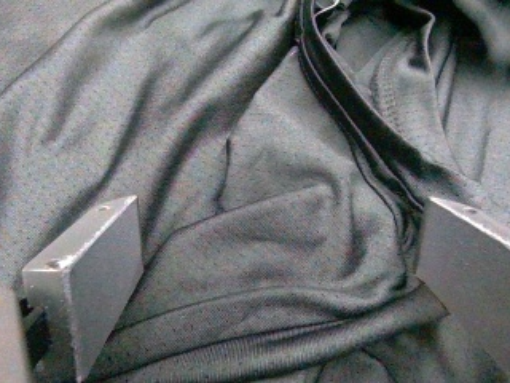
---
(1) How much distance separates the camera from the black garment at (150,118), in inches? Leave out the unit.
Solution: 5.0
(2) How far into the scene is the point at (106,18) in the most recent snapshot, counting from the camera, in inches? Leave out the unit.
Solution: 5.6
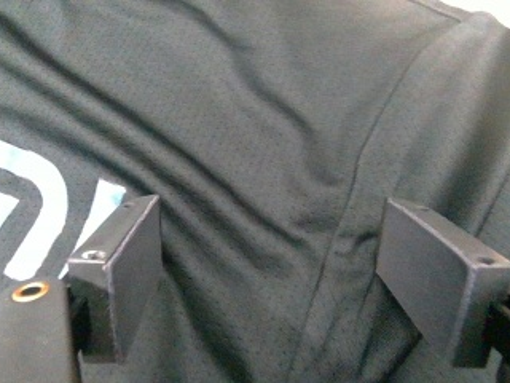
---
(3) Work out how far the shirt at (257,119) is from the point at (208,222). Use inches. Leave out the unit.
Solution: 1.8
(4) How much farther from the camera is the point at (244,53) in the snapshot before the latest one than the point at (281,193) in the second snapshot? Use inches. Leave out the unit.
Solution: 0.8
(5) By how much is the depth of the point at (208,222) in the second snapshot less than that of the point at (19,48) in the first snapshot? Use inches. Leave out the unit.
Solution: 0.8
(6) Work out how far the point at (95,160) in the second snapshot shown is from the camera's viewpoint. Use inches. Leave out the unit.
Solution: 5.0
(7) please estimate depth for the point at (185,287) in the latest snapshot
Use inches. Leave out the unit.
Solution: 4.3
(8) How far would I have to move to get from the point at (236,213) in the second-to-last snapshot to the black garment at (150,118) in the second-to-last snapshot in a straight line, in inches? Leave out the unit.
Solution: 2.2
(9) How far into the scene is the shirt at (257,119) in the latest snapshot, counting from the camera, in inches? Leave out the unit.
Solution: 5.3
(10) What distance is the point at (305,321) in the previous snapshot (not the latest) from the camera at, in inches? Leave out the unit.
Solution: 3.5
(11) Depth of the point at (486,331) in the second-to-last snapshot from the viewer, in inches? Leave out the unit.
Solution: 2.8
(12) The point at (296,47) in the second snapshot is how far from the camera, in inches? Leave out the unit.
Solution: 6.0
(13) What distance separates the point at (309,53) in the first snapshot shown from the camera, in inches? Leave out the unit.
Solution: 5.4
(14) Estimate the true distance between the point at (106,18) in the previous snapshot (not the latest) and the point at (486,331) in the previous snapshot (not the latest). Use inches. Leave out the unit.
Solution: 6.5
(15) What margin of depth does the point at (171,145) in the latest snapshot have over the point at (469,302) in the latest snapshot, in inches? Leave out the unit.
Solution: 2.3
